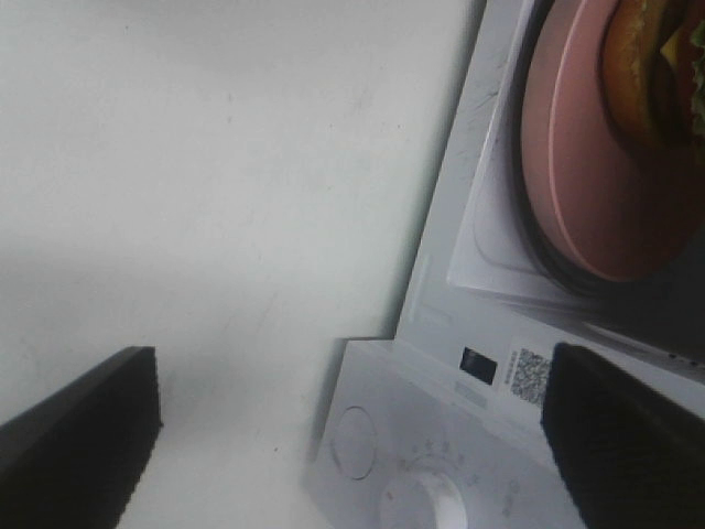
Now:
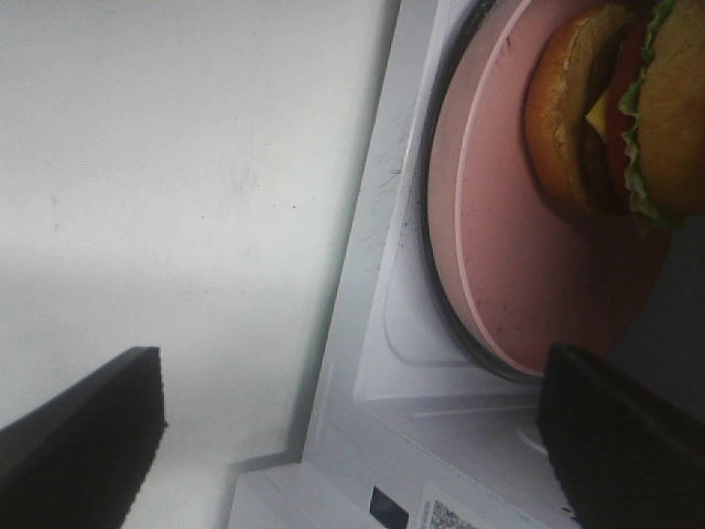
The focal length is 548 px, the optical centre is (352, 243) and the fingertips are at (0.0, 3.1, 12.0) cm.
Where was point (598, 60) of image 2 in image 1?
[672, 4]
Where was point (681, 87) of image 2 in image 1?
out of view
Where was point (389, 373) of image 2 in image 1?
[475, 268]
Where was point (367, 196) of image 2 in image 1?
[464, 117]
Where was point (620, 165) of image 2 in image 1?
[688, 92]
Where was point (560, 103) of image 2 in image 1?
[637, 38]
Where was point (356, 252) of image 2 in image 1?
[452, 165]
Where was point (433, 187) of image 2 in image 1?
[530, 103]
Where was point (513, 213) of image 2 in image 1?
[587, 142]
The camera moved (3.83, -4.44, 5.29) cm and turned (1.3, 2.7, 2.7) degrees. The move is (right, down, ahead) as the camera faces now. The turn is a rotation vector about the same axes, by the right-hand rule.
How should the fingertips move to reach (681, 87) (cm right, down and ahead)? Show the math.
Same point in image 1: out of view, so can't triangulate
Estimated depth: about 21.4 cm
Right of the camera: about 12.7 cm
Down from the camera: about -6.0 cm
Offset = (right, down, depth) - fingertips = (12.7, -6.0, 21.4) - (0.0, 3.1, 12.0) = (12.7, -9.1, 9.4) cm
Would closing now pinch that exact spot? no
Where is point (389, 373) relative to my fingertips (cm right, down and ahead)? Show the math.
Same point in image 1: (475, 268)
Lens distortion: small
Without the rotation = (475, 268) rotated by (-1.3, -2.7, -2.7) degrees = (450, 275)
Shift in y = 275 - 373 = -98 px
Pixels from centre = 275 - 243 = 32 px
Depth = (focal length * move down - pixels from centre * move ahead) / shift = (548 * (-4.44) - 32 * 5.29) / (-98) = (-2433.12 - 169.28) / (-98) = -2602.4 / (-98) = 26.6 cm
Right of the camera = (x - centre x) * depth / focal length = (389 - 352) * 26.6 / 548 = 1.8 cm
Down from the camera = (y - centre y) * depth / focal length = (373 - 243) * 26.6 / 548 = 6.3 cm
Offset = (right, down, depth) - fingertips = (1.8, 6.3, 26.6) - (0.0, 3.1, 12.0) = (1.8, 3.2, 14.6) cm
Would closing now pinch that exact spot? no
